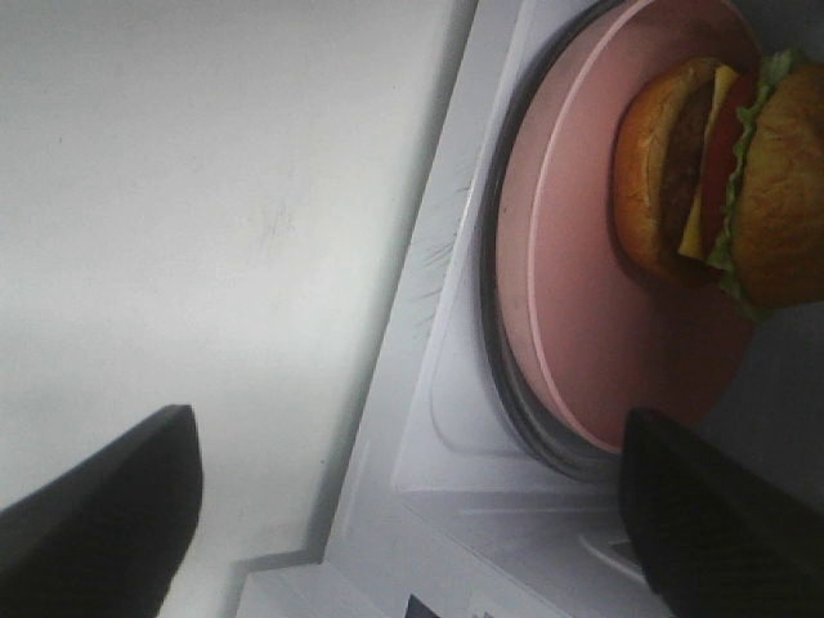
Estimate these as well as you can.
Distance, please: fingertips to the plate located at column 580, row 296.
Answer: 19.5 cm
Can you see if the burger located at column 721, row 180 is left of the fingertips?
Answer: no
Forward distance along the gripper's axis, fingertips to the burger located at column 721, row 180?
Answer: 14.7 cm
